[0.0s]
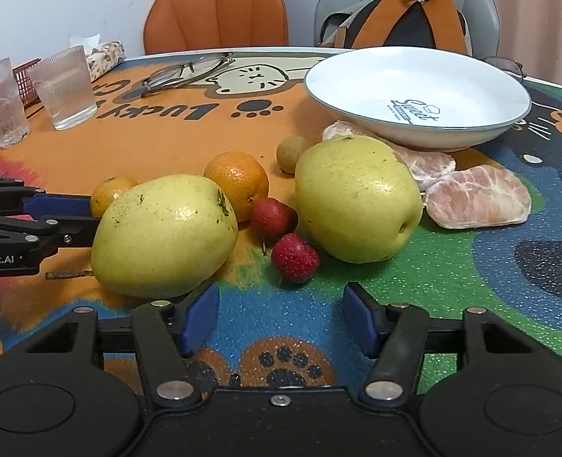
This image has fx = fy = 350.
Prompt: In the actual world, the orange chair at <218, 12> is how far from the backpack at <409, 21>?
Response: The distance is about 66.5 cm.

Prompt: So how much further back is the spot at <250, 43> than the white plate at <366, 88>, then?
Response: The spot at <250, 43> sits 68.8 cm further back.

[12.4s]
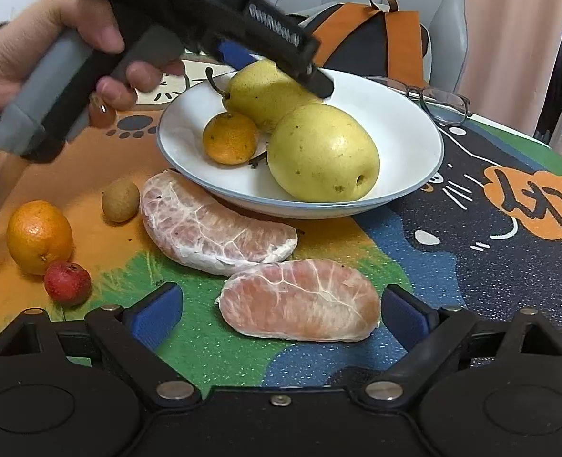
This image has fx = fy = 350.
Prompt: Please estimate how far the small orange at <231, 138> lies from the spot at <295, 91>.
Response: About 5.7 cm.

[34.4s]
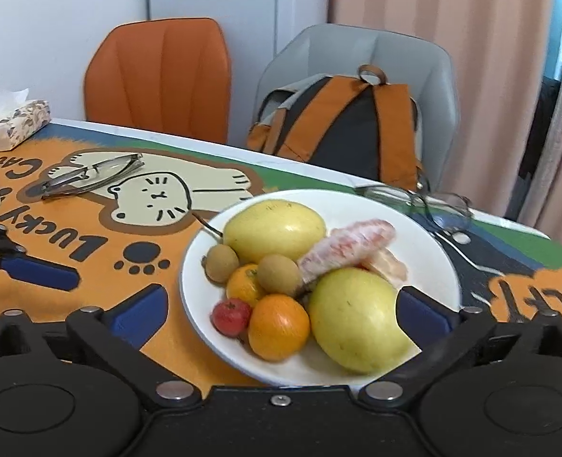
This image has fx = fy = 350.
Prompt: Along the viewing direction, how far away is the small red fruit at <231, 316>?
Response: It's roughly 21.8 cm from the lens.

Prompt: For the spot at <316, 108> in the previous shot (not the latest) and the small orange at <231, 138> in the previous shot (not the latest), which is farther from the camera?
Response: Farther: the small orange at <231, 138> in the previous shot (not the latest)

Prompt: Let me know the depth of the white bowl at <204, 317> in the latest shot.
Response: 22.5 cm.

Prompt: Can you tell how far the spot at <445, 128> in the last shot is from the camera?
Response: Estimated at 63.0 cm.

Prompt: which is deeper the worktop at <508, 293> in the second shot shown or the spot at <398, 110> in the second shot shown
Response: It's the spot at <398, 110> in the second shot shown.

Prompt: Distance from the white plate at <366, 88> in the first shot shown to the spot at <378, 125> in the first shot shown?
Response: It comes to 13.2 cm.

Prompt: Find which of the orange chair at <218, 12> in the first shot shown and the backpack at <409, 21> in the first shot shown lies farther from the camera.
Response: The orange chair is farther.

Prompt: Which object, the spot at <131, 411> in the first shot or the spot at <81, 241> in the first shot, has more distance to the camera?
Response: The spot at <81, 241> in the first shot is further away.

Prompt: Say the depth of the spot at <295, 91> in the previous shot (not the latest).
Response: Around 23.4 cm.

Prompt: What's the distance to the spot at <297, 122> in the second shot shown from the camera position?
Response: Approximately 19.3 cm.

